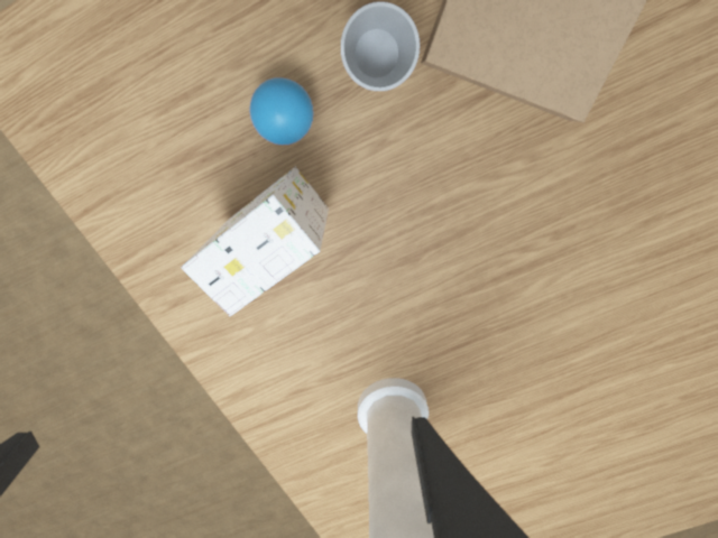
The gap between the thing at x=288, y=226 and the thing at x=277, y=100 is 2.5 cm.
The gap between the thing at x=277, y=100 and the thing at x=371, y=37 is 4.3 cm.
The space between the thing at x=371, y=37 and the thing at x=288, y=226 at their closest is 9.9 cm.
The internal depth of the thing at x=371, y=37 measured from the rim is 5.1 cm.
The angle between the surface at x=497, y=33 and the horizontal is 0 degrees.
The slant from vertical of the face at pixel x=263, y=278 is 90 degrees.
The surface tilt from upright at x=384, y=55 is 90 degrees.
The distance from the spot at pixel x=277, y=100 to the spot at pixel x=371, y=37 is 10.9 cm.
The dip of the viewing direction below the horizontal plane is 67 degrees.
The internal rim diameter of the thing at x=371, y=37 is 5.8 cm.
